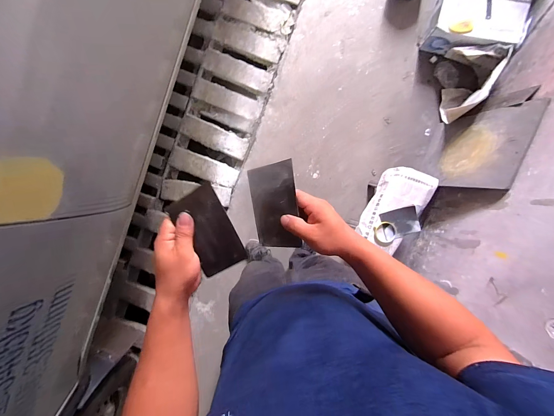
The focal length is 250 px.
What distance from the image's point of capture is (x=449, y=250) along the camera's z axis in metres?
1.001

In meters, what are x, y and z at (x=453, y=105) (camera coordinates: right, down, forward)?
(0.851, -0.497, 1.231)

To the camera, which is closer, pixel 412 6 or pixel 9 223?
pixel 9 223

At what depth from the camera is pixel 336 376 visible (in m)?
0.249

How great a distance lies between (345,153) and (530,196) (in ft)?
2.372

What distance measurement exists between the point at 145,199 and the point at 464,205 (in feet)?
4.933

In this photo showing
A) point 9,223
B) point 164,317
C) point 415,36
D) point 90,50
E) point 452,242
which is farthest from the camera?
point 415,36

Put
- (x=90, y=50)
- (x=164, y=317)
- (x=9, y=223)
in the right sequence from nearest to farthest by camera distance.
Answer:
(x=164, y=317) → (x=9, y=223) → (x=90, y=50)

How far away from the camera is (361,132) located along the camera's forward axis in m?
1.293

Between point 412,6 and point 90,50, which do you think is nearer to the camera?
point 90,50

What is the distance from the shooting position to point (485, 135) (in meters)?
0.972

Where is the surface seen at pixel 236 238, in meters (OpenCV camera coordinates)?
(-0.063, 0.048, 0.395)

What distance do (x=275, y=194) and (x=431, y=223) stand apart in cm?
115.8

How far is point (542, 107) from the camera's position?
2.650 feet

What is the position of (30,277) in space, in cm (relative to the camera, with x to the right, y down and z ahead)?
(-52.1, 14.8, 54.0)

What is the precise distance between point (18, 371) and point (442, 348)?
887 millimetres

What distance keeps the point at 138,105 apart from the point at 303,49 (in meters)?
0.925

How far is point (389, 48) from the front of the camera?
1.280 m

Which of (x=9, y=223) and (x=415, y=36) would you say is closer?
(x=9, y=223)

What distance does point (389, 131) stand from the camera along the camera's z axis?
1285 mm

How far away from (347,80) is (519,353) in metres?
1.233

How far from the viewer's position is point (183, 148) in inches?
54.58

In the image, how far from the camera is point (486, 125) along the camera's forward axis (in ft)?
3.228
